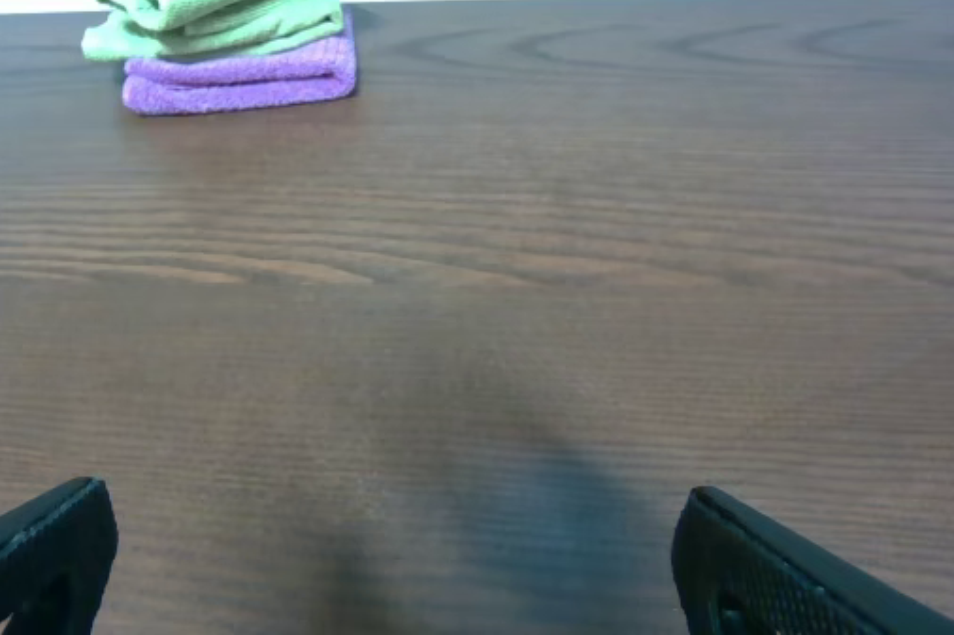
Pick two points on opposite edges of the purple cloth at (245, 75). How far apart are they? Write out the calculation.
Physical size: about 15.5 cm
Opposite edges: (125, 102), (356, 52)
Apparent size = sqrt((356 - 125)^2 + (102 - 52)^2) = 236 px
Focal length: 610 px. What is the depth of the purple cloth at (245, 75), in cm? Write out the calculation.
Depth = focal length * physical size / apparent size = 610 * 15.5 / 236 = 40.1 cm
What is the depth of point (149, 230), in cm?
32.3
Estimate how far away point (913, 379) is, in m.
0.233
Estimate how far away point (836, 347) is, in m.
0.246
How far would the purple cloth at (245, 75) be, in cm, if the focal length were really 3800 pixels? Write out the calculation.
Depth = focal length * physical size / apparent size = 3800 * 15.5 / 236 = 249.6 cm
